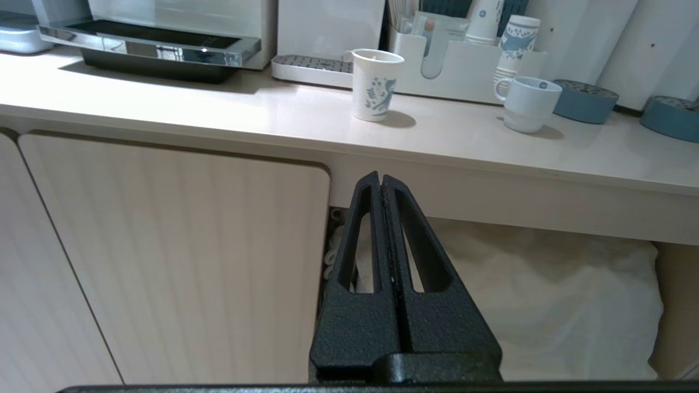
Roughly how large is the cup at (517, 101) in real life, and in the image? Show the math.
Actual size ≈ 9.1 cm
Edges: (496, 96), (552, 111)
Apparent size = √((552 − 496)² + (111 − 96)²) = 58 px
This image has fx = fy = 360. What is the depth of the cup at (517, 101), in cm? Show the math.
Depth = focal length × actual size ÷ apparent size = 360 × 9.1 ÷ 58 = 56.5 cm
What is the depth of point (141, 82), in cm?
54.8
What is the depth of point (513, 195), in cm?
50.7
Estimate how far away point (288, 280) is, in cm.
59.1
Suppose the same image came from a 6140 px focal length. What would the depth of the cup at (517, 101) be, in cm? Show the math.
Depth = focal length × actual size ÷ apparent size = 6140 × 9.1 ÷ 58 = 963.3 cm
